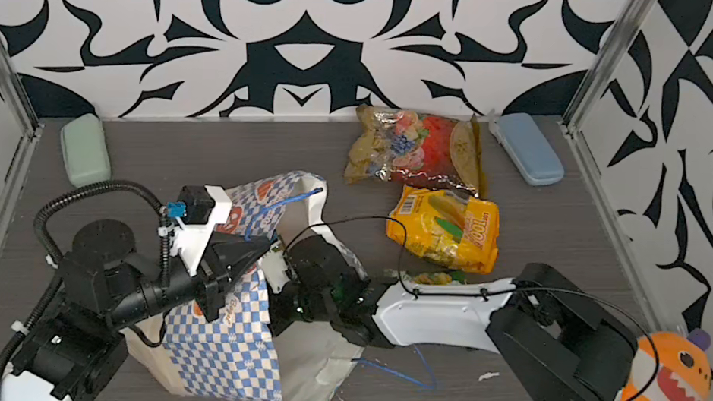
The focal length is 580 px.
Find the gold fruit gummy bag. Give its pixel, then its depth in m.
(409, 147), 1.111 m
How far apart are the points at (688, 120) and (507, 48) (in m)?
0.336
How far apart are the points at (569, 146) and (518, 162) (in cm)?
17.9
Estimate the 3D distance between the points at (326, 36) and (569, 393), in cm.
80.4
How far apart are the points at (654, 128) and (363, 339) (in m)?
0.717
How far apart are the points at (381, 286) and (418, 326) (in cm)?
8.7
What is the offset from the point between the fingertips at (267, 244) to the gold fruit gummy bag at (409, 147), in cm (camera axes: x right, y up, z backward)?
26.6, 13.7, -43.7
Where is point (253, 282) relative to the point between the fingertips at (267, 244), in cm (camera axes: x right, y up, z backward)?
-1.7, -4.3, 0.8
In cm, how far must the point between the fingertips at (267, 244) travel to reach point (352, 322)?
14.5
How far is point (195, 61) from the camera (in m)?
1.170
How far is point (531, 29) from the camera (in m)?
1.118
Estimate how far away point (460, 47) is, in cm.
114.8
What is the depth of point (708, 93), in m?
0.897
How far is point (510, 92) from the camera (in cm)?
123.2
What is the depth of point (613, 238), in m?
1.092
